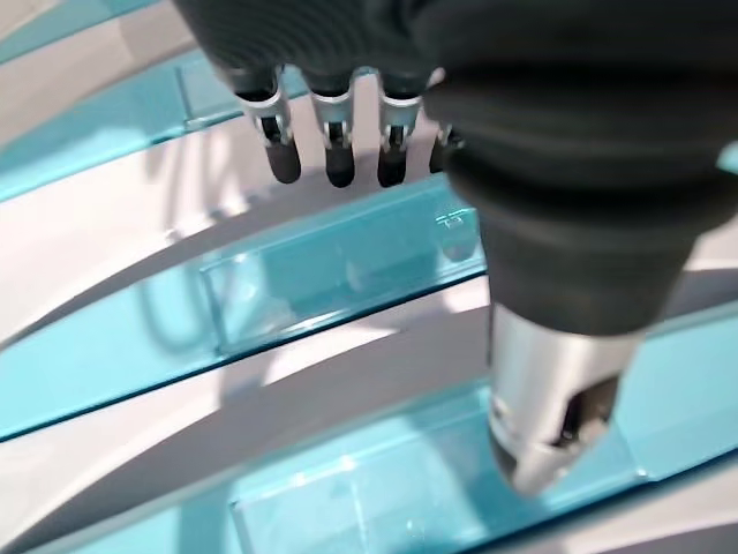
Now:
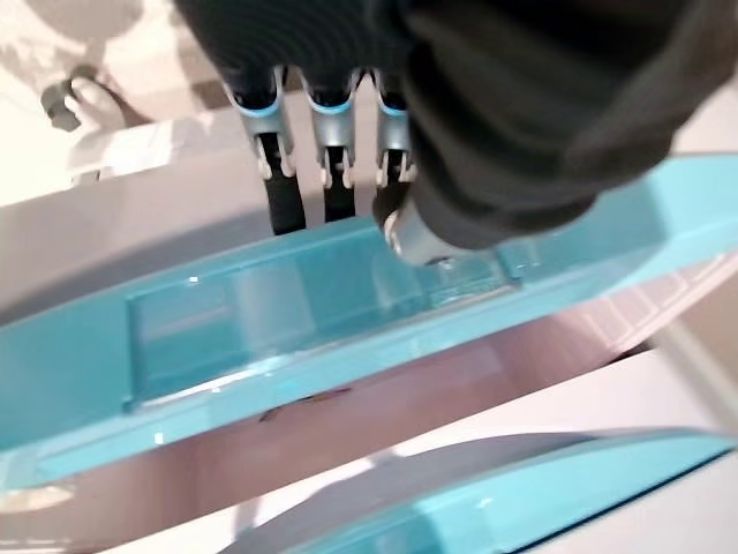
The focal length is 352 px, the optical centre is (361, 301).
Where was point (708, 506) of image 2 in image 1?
out of view
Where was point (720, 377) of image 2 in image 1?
out of view
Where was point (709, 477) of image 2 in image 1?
out of view
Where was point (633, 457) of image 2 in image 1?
out of view
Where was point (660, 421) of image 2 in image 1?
out of view
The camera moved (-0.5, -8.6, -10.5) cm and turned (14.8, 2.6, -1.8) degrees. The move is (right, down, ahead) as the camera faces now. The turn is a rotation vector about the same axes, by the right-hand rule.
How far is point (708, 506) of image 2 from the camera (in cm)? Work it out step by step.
Match in image 1: out of view, so can't triangulate
Depth by eye ≈ 18.6 cm
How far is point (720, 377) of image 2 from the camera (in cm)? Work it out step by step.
Match in image 1: out of view, so can't triangulate
Depth by eye ≈ 22.9 cm
